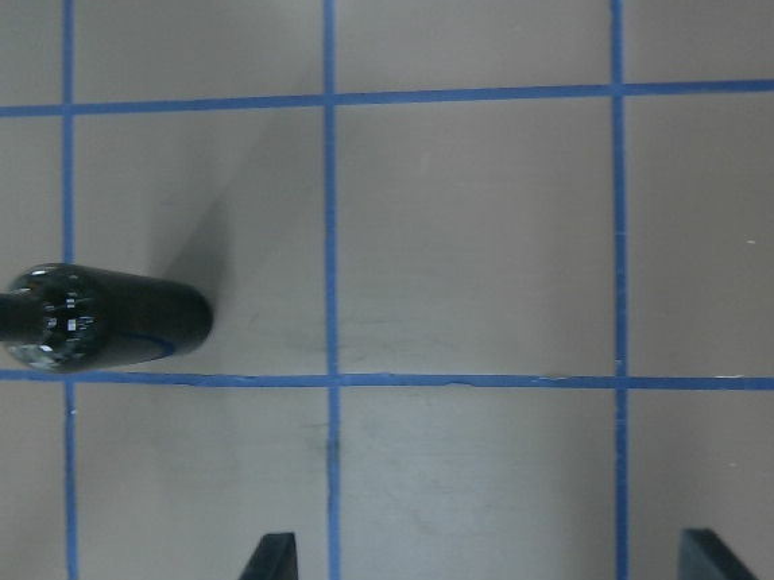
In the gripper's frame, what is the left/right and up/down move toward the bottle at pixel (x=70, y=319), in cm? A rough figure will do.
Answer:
Left by 23 cm, up by 4 cm
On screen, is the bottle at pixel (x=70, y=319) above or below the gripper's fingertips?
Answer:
Above
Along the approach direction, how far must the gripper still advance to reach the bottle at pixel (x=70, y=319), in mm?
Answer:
223 mm
